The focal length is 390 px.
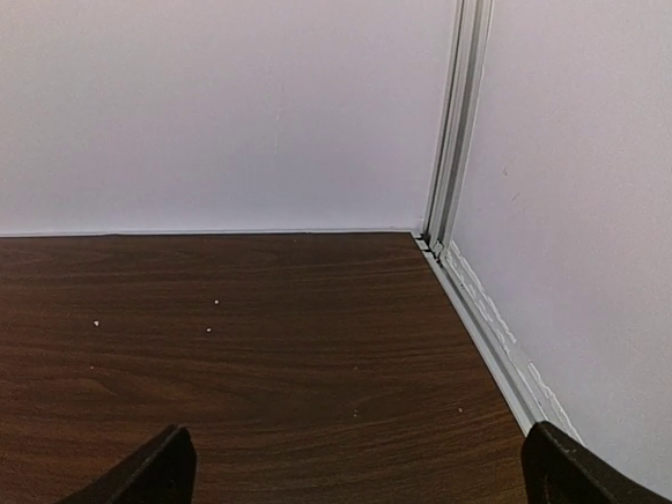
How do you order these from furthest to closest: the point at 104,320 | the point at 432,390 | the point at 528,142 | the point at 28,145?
the point at 28,145 → the point at 528,142 → the point at 104,320 → the point at 432,390

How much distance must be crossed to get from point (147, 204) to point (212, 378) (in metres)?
0.270

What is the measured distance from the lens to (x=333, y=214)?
1.598ft

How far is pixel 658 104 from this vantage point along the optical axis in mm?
176

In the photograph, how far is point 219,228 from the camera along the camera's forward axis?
1.525 ft

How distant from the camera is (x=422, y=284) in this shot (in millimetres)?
392

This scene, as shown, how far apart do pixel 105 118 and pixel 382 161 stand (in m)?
0.337

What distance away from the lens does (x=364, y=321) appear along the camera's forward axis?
0.337 metres

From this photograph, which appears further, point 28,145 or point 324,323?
point 28,145

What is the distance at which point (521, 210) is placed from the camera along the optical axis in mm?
344

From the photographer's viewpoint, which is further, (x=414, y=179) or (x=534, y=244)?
(x=414, y=179)

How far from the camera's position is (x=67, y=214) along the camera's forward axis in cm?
43.0

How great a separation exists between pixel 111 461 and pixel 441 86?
481 mm

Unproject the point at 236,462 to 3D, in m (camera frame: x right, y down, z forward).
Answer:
(-0.062, 0.129, 0.212)

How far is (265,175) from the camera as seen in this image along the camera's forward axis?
17.73 inches

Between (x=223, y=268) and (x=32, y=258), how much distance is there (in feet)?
0.808

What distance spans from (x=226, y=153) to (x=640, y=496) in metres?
0.454

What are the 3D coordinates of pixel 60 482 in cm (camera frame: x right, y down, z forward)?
(-17.2, 14.3, 17.3)

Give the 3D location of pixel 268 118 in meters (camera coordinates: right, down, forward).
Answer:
(-0.076, -0.149, 0.420)

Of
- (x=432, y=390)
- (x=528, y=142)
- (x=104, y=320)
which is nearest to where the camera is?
(x=432, y=390)

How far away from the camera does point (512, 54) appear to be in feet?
1.091

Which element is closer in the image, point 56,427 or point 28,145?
point 56,427

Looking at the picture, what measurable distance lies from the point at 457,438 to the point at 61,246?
1.521 feet
